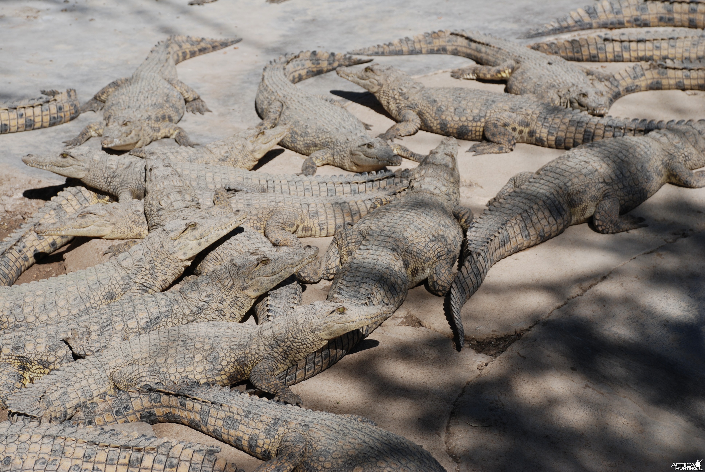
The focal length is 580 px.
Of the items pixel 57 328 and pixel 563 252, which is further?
pixel 563 252

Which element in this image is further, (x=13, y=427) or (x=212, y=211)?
(x=212, y=211)

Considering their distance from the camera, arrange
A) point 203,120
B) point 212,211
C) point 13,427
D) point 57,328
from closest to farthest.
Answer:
point 13,427, point 57,328, point 212,211, point 203,120

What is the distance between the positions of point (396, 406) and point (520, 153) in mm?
3770

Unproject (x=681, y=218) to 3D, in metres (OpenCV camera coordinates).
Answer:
(3.01, -0.16, 5.26)

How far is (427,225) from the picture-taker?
473 centimetres

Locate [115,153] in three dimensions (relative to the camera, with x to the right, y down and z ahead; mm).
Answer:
(-2668, -931, 6492)

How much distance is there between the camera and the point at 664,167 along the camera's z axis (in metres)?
5.56

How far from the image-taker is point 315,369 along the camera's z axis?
12.6 feet

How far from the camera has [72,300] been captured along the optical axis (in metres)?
4.30

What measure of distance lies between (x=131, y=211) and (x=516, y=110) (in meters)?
4.22

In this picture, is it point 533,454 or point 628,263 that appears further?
point 628,263

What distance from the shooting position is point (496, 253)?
4.77 metres

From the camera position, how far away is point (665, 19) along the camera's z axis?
9.10m

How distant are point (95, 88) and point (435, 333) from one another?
19.5 feet

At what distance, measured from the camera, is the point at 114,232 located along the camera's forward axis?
5168mm

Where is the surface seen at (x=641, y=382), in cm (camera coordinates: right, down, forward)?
(185, 94, 370)

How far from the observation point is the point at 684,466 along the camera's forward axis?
3.15 m

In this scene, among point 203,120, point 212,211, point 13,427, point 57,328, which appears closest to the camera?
point 13,427

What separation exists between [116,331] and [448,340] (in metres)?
2.34

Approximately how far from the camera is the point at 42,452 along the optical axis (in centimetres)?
296

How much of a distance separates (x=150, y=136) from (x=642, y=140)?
5226 mm

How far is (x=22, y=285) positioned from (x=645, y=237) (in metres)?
5.16
